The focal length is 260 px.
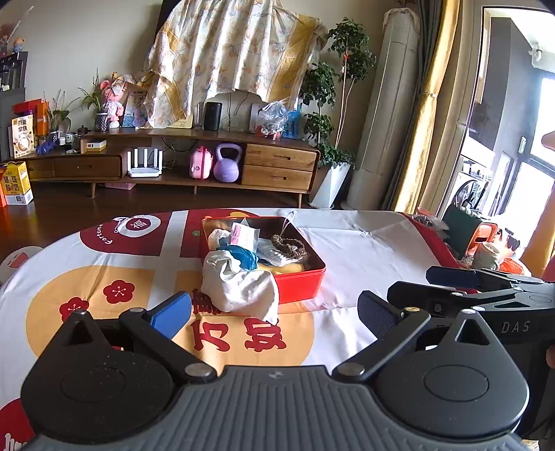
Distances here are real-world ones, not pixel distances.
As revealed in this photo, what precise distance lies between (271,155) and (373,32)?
1.323m

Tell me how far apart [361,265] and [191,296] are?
35.7 cm

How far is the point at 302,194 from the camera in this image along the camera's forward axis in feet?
6.671

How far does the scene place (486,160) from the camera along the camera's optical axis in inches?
66.40

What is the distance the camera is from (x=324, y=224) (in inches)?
26.89

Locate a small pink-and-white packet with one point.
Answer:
(244, 236)

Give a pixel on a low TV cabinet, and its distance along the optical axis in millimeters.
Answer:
[173,163], 1819 millimeters

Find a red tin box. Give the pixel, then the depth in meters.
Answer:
(301, 282), 0.394 meters

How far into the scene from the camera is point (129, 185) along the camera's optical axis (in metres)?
1.701

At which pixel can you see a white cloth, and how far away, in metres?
(242,286), 0.347 metres

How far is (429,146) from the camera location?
1.564 metres

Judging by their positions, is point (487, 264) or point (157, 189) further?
point (157, 189)

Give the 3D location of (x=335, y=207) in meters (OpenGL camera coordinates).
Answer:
(0.496, 0.197, -2.090)

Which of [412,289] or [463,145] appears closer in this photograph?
[412,289]

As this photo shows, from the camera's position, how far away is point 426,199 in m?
1.747

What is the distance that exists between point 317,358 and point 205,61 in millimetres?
1807

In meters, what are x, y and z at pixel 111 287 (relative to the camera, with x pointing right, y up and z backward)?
(-0.260, -0.090, -0.349)

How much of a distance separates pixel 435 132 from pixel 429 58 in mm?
559

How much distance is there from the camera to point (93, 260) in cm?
38.8

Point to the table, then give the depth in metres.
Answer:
(364, 249), 0.601 metres

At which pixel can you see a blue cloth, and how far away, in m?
[242,255], 0.377 m

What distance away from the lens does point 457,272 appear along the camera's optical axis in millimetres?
198

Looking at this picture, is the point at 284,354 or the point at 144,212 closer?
the point at 284,354
